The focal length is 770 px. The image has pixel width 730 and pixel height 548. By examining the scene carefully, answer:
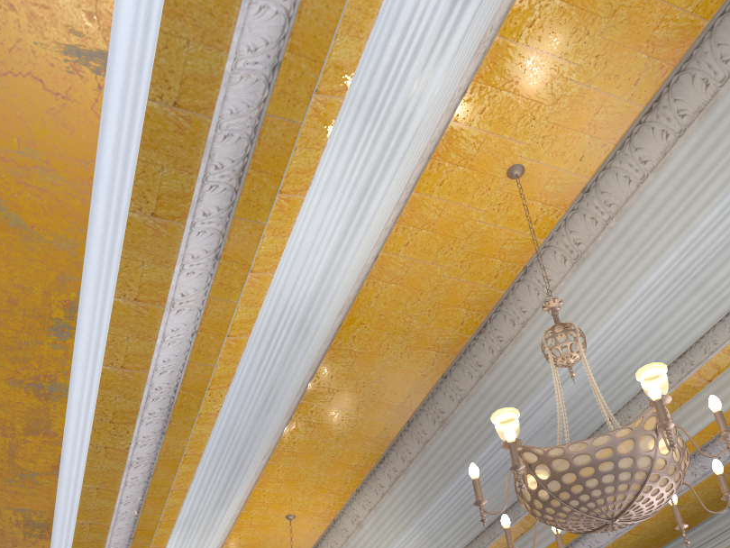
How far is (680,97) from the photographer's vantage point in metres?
4.01

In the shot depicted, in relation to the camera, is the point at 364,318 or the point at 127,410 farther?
the point at 364,318

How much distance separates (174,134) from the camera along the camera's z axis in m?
2.63

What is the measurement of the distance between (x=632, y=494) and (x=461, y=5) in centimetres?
190

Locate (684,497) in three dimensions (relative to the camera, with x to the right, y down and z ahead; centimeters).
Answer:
(207, 141, 481)

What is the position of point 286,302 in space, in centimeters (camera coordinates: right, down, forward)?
(-41, 15, 413)

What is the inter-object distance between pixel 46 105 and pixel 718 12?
10.1ft

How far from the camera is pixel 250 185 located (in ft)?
9.58

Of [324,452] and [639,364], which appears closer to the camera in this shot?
[639,364]

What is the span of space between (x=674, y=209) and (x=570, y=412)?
154 cm

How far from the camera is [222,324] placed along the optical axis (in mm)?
3410

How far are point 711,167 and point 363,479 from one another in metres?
3.76

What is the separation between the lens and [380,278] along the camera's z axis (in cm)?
481

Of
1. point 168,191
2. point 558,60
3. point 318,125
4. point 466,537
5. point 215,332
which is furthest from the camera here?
point 466,537

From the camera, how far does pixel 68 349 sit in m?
2.46

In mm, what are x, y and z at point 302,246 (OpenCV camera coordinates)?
(-301, -122, 3861)

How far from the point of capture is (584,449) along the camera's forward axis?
280 cm

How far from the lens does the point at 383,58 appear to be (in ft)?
10.6

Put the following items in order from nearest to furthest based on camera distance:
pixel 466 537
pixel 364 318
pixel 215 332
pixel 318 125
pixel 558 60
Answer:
1. pixel 318 125
2. pixel 215 332
3. pixel 558 60
4. pixel 364 318
5. pixel 466 537

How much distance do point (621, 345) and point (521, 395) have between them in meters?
0.73

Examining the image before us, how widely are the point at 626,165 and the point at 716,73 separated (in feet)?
1.88

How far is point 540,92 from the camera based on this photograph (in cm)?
404

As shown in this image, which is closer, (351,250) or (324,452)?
(351,250)
